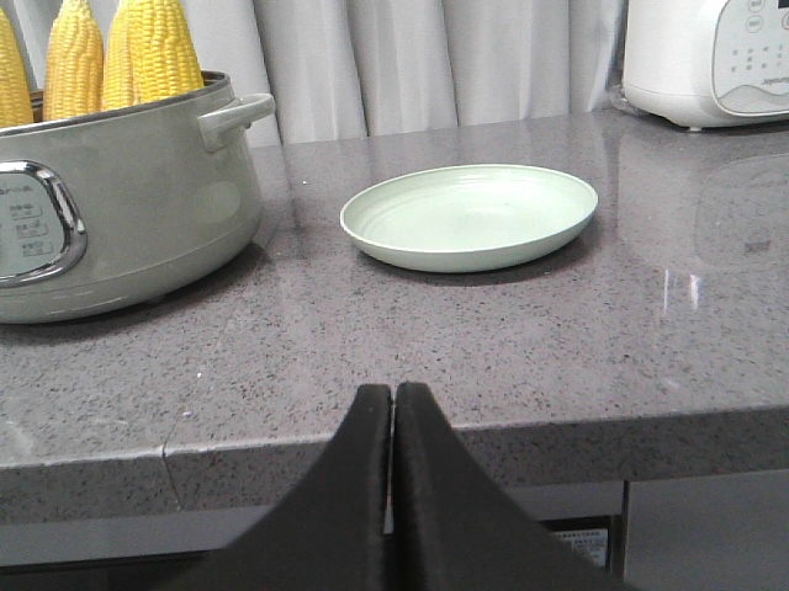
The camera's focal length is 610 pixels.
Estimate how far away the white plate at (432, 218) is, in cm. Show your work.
Real size ~ 18.8 cm
Edge pixels: (340, 218), (589, 218)
Apparent size = 589 - 340 = 249 px
Depth = focal length * real size / apparent size = 610 * 18.8 / 249 = 46.1 cm
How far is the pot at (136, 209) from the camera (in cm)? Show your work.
Real size ~ 12.0 cm
Edge pixels: (109, 112), (160, 294)
Apparent size = sqrt((160 - 109)**2 + (294 - 112)**2) = 189 px
Depth = focal length * real size / apparent size = 610 * 12.0 / 189 = 38.7 cm
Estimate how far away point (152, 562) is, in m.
0.343
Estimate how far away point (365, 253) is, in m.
0.449
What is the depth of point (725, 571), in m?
0.338
